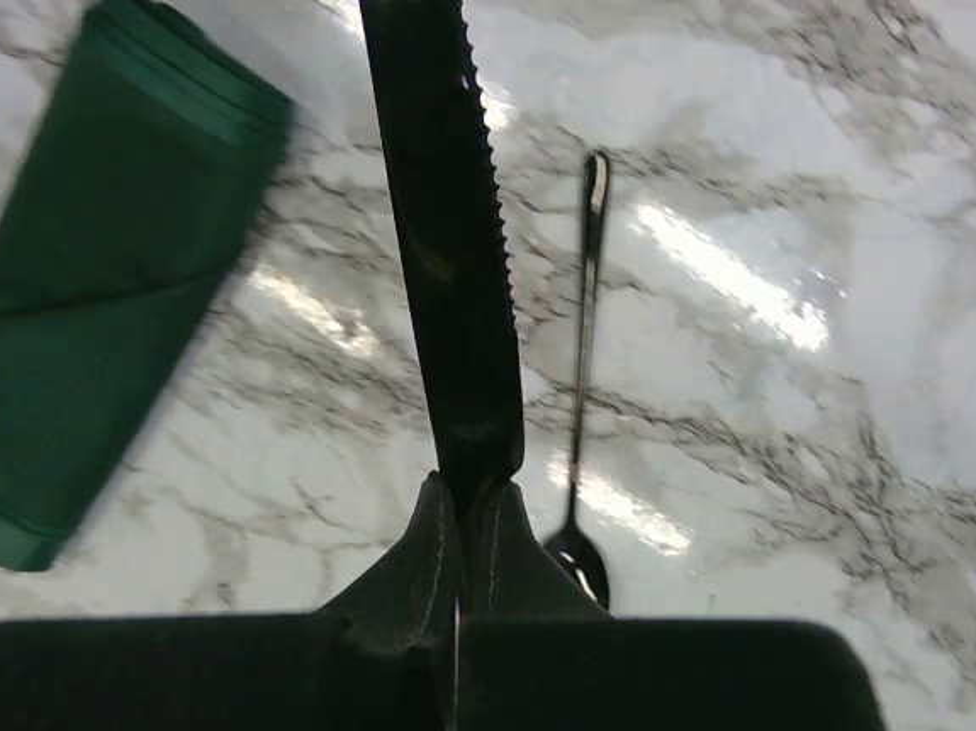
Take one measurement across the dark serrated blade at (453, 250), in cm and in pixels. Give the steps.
Actual span ≈ 1.7 cm
Opposite edges: (403, 259), (504, 243)
Span in the image = √((504 − 403)² + (259 − 243)²) = 102 px
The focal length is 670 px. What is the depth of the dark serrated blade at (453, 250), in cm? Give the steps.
Distance = focal length × actual span / span in the image = 670 × 1.7 / 102 = 11.2 cm
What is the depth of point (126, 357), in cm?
27.1
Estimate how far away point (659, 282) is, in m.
0.261
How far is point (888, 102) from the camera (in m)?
0.235
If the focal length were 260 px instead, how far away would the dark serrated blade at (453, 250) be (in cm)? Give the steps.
Distance = focal length × actual span / span in the image = 260 × 1.7 / 102 = 4.3 cm
